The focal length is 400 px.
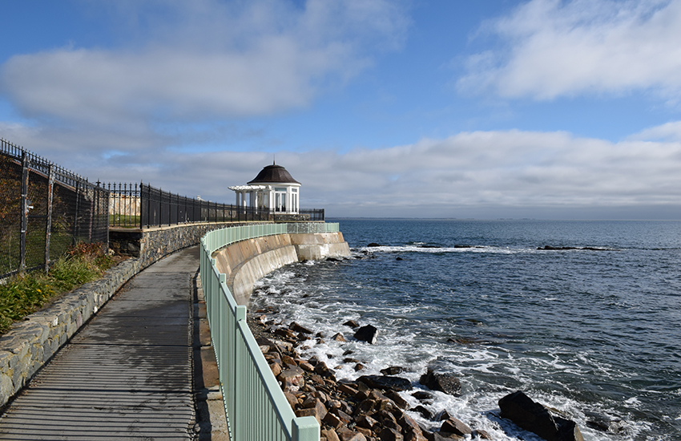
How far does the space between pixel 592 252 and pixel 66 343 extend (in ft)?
207

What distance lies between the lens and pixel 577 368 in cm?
1134

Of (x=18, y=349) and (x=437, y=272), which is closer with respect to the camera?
(x=18, y=349)

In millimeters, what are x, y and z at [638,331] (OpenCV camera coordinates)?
(11815, 4393, 15719)

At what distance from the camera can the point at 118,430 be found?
13.6ft

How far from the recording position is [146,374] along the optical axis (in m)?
5.48

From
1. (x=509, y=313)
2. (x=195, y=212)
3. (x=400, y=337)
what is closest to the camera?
(x=400, y=337)

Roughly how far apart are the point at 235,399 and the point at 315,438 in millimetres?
2295

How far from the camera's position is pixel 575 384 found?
1027 centimetres

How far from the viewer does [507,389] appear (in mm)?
9789

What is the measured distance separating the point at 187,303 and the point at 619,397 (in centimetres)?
1070

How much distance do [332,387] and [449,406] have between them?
2.64m

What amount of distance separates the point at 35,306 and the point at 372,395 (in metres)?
6.70

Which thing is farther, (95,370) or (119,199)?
(119,199)

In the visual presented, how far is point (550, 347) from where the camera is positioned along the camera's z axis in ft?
43.0

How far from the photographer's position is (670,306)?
820 inches

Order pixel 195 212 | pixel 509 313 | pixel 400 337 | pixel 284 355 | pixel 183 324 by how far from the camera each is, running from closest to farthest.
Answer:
pixel 183 324 < pixel 284 355 < pixel 400 337 < pixel 509 313 < pixel 195 212

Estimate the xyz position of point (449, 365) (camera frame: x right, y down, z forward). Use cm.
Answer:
(308, 407, 1119)

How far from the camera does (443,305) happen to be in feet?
63.5

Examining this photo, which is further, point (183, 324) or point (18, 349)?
point (183, 324)

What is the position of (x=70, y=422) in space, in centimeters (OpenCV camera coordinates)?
(-292, 218, 430)

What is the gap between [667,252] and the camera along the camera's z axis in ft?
188

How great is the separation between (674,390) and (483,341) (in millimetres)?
5009
